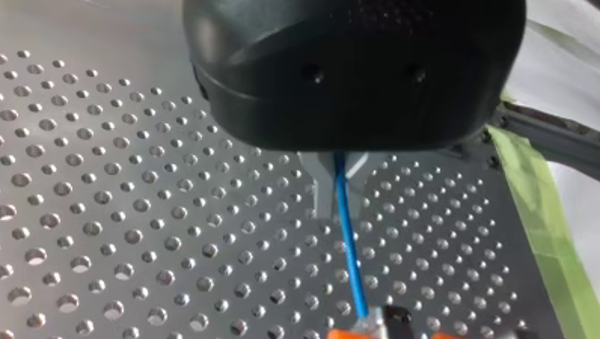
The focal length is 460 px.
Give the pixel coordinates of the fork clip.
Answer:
(394, 333)

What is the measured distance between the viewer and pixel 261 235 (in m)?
0.269

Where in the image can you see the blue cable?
[352,244]

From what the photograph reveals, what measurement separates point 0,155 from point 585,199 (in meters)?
0.450

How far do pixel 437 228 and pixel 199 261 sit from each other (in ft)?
0.569

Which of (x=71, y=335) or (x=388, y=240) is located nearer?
(x=71, y=335)

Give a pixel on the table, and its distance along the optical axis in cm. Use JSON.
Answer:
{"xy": [92, 216], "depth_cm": 23.9}

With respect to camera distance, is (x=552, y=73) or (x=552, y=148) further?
(x=552, y=73)

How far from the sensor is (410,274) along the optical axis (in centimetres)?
29.6

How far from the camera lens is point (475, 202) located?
14.16 inches

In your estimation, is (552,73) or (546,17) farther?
(546,17)

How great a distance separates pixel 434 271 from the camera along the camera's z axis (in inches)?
11.86

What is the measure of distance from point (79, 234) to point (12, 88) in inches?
4.11

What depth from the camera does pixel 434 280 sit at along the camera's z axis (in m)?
0.300

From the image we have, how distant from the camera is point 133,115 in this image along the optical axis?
28.9 centimetres

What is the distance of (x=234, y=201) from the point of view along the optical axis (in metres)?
0.277

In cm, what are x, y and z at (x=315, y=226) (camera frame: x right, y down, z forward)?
(1.0, 3.6, 28.8)

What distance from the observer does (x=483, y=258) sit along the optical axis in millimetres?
325

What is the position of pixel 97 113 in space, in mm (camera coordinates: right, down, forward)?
(-123, -34, 282)

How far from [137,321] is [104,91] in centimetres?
15.4
